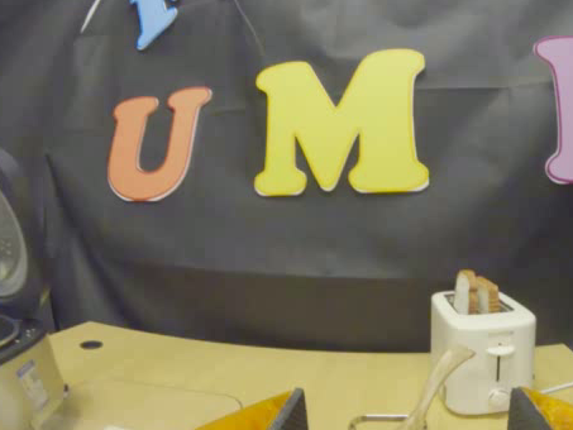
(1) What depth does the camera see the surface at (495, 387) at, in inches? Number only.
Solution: 17
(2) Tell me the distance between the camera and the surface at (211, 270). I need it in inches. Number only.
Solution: 35
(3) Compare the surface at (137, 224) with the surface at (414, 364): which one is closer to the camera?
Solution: surface at (414, 364)
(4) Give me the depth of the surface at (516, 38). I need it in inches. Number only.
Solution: 25
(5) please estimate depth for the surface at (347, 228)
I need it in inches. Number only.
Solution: 30
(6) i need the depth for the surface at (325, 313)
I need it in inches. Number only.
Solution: 31
